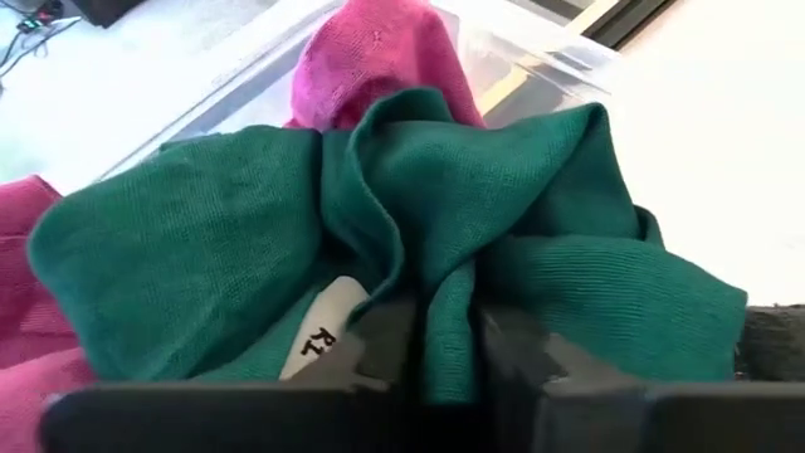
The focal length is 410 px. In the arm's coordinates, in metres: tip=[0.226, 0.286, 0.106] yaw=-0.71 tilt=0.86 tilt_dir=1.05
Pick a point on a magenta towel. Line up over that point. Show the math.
Magenta towel: at (376, 63)
Spot straight below the gripper: (442, 301)
Offset right in the image: about -0.010 m
Offset up in the image: about 0.055 m
Image right, in the arm's axes = (cos(yaw), sin(yaw)) = (cos(-0.71), sin(-0.71)) = (0.758, -0.652)
Image up, in the arm's axes = (-sin(yaw), cos(yaw)) = (0.652, 0.758)
Move = offset right * image right + offset up * image up = -0.010 * (0.758, -0.652) + 0.055 * (0.652, 0.758) = (0.028, 0.048) m
New position = tip + move = (0.226, 0.286) + (0.028, 0.048) = (0.254, 0.334) m
Length of the move = sqrt(0.028^2 + 0.048^2) = 0.056 m
Lined up before the move (within 0.02 m)? 0.056 >= 0.02, so no
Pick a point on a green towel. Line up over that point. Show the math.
Green towel: at (415, 252)
Spot straight below the gripper: (442, 301)
Offset right in the image: about -0.003 m
Offset up in the image: about 0.004 m
Image right, in the arm's axes = (cos(yaw), sin(yaw)) = (cos(-0.71), sin(-0.71)) = (0.758, -0.652)
Image up, in the arm's axes = (-sin(yaw), cos(yaw)) = (0.652, 0.758)
Move = offset right * image right + offset up * image up = -0.003 * (0.758, -0.652) + 0.004 * (0.652, 0.758) = (0.000, 0.005) m
New position = tip + move = (0.226, 0.286) + (0.000, 0.005) = (0.226, 0.291) m
Length of the move = sqrt(0.000^2 + 0.005^2) = 0.005 m
Lined up before the move (within 0.02 m)? 0.005 < 0.02, so yes
